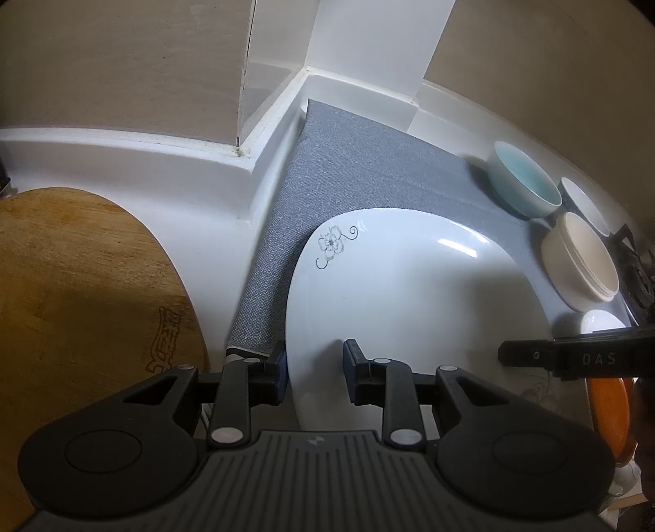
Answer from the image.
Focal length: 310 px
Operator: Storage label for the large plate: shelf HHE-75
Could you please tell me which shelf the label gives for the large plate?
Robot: The label gives shelf HHE-75 for the large plate.
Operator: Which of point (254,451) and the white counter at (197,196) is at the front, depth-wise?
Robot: point (254,451)
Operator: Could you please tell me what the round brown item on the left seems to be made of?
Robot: Wood
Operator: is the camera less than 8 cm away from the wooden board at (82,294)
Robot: no
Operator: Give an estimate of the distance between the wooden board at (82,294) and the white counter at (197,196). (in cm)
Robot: 10.7 cm
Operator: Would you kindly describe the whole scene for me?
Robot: A black gripper reaches over a white counter, with a large white plate decorated with a floral design resting on a grey mat. A round brown board lies to the left, and several bowls are grouped to the right. Beige wall panels rise behind the counter.
